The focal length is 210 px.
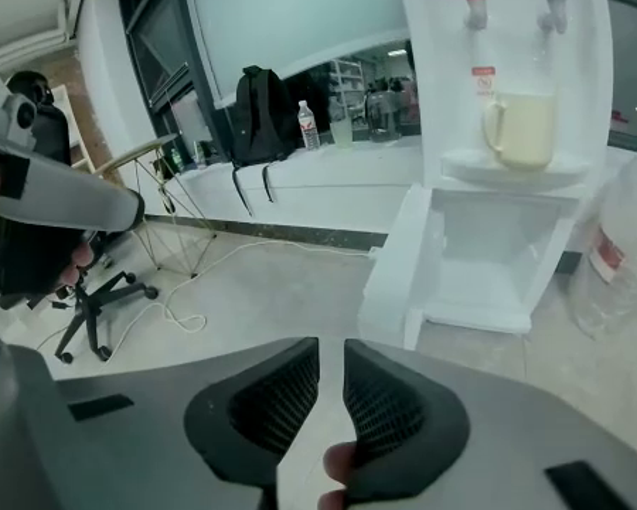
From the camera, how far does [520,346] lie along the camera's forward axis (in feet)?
1.297

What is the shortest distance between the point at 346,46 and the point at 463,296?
1.045 metres

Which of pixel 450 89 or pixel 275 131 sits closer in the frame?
pixel 450 89

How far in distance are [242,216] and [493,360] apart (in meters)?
1.209

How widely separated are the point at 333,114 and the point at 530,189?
3.417 feet

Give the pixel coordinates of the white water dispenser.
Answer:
(500, 92)

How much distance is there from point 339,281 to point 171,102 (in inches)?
77.43

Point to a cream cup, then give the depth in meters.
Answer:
(517,126), 0.164 meters

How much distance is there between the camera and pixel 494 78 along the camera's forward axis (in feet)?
0.606

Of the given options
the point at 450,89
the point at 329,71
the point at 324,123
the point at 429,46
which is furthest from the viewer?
the point at 324,123

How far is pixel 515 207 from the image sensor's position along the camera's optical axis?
37.7cm

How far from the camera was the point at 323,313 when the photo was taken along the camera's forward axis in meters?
0.677

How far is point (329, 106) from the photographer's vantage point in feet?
3.217

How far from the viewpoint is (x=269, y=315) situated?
727mm

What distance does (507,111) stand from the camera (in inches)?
6.39

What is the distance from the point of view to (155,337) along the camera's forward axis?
0.760m

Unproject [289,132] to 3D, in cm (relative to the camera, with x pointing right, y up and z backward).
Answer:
(-13.9, 55.8, -88.8)

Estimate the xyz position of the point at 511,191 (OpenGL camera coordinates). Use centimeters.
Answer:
(29.4, 9.1, -24.6)

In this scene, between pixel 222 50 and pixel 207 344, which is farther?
pixel 222 50
